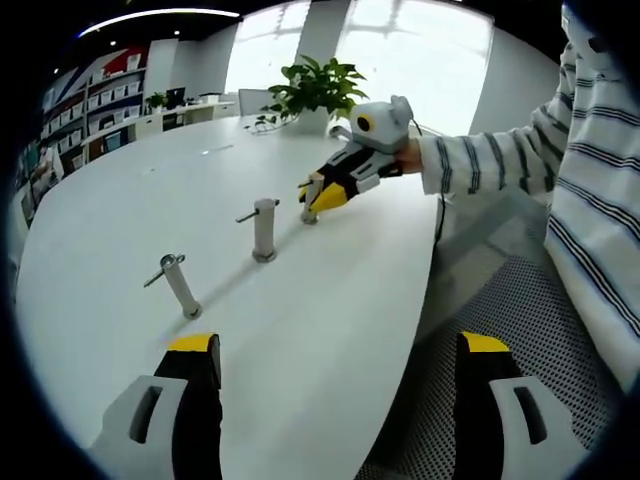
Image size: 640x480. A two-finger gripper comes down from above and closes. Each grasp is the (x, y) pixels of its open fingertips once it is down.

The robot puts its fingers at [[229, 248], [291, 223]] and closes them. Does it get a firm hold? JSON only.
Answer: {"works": true}

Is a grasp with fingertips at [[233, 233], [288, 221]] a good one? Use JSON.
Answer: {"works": true}

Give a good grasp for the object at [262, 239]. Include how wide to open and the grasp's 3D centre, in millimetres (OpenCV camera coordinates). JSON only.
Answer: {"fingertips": [[224, 243], [293, 225]], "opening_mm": 75, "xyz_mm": [-72, -11, 198]}

